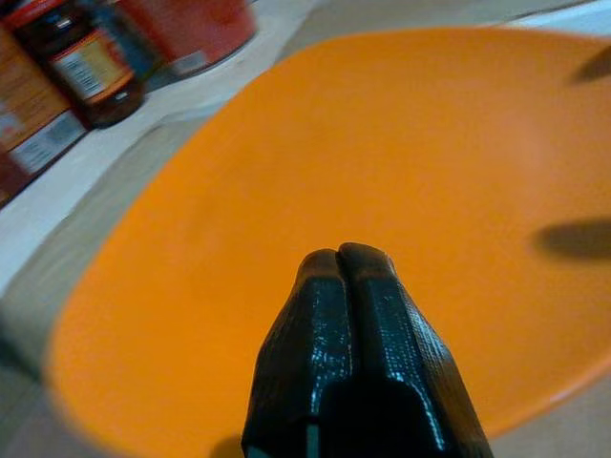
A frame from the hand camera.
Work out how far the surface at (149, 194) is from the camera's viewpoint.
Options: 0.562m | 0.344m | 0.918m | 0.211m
0.211m
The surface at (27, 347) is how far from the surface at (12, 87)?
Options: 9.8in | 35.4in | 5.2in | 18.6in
9.8in
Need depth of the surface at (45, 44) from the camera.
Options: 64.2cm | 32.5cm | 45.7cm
32.5cm
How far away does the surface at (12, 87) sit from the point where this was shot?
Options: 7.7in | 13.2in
13.2in
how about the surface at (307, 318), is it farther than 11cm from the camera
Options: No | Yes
No
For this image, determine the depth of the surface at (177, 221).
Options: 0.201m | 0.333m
0.201m
